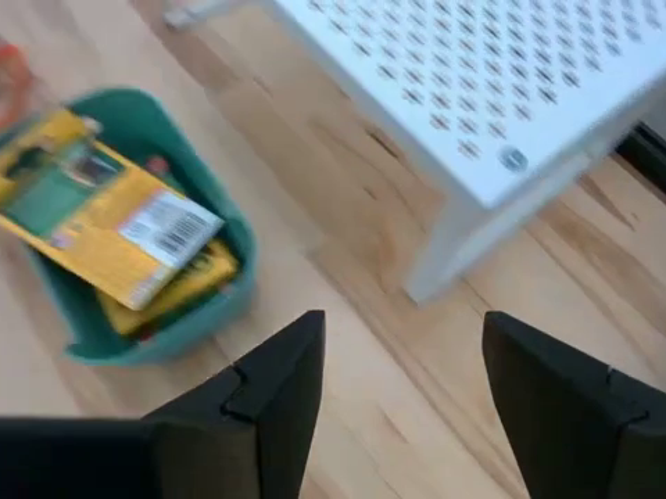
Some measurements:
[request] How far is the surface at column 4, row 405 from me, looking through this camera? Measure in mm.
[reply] 259
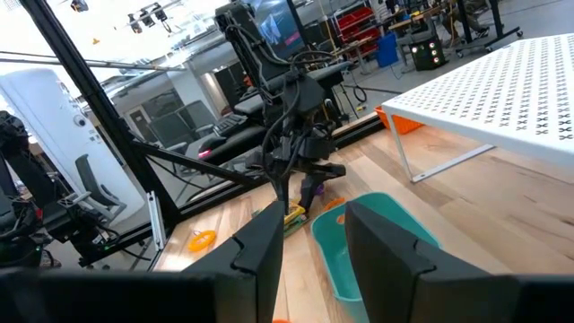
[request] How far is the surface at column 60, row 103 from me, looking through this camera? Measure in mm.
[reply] 3289
